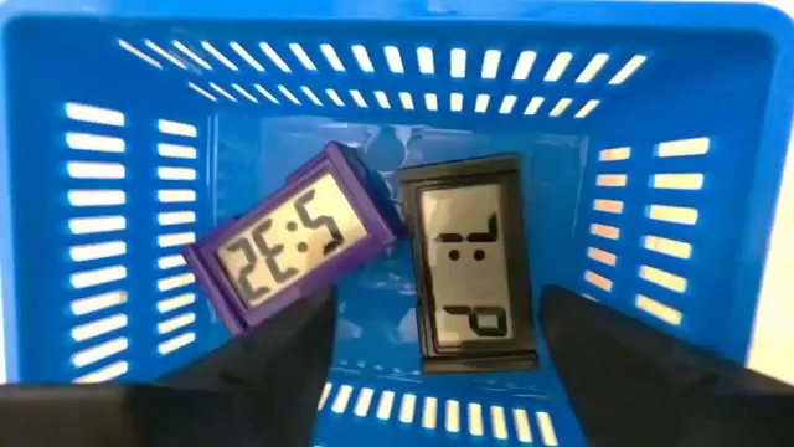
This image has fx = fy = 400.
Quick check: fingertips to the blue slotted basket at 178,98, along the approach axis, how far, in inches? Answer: Around 1.4 in forward.
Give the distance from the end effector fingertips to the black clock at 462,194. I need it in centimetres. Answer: 3.0 cm away.
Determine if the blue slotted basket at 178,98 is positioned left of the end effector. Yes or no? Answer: Yes.
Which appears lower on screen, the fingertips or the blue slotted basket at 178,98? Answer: In the image, the fingertips appear lower than the blue slotted basket at 178,98.
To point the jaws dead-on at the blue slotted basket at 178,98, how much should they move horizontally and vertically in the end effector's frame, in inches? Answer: It's 3.2 in left and 2.0 in up in the gripper's frame.
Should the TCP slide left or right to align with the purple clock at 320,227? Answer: I'd say left.
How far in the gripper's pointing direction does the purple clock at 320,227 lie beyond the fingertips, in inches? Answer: Close to 0.4 in.
